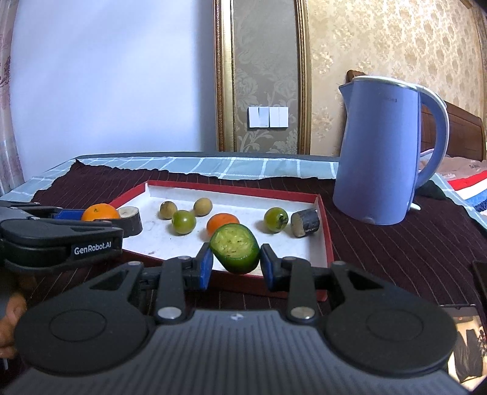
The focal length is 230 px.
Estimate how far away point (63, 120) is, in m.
0.89
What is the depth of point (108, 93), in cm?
88.4
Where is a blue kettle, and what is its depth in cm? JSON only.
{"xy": [377, 176], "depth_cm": 29.7}
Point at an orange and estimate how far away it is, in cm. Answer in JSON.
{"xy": [222, 217], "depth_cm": 28.6}
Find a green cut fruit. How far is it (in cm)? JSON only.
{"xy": [234, 244], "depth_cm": 13.3}
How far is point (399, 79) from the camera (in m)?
0.93
